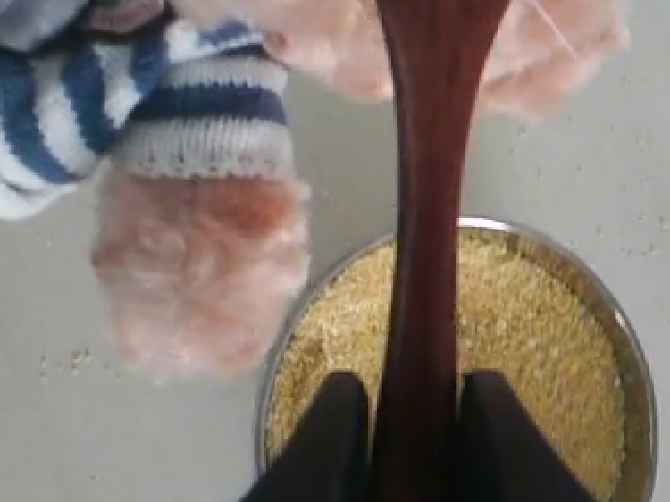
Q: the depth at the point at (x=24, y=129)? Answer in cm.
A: The range from the camera to the point at (x=24, y=129) is 19.7 cm.
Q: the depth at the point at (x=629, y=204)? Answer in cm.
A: The range from the camera to the point at (x=629, y=204) is 37.6 cm.
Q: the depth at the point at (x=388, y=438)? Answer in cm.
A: The range from the camera to the point at (x=388, y=438) is 10.2 cm.
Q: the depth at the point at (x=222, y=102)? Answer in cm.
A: The range from the camera to the point at (x=222, y=102) is 18.7 cm.
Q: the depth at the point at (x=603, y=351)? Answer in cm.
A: The range from the camera to the point at (x=603, y=351) is 31.2 cm.
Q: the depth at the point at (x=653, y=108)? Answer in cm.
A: The range from the camera to the point at (x=653, y=108) is 38.3 cm.
